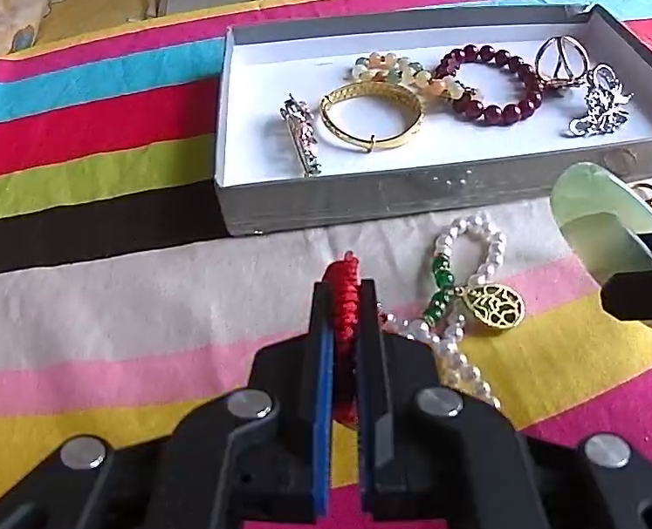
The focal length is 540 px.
I want to know how far the point at (x=569, y=323) is from the camera. Roughly 8.7 in.
Out of the point at (x=105, y=214) and the point at (x=451, y=491), which is closer in? The closer one is the point at (x=451, y=491).
Has the point at (x=557, y=471) got more than 1.5 in of space between it and the camera? Reply YES or NO. YES.
Could you estimate how far the point at (x=65, y=155) is from the camera? Close to 12.5 in.
please estimate depth for the point at (x=260, y=491) Somewhere near 2.9 in.
From the camera, how far is the point at (x=506, y=362)? Around 8.3 in.
Can you measure the point at (x=451, y=491) to the point at (x=506, y=362)? I'd say 6.0 in.
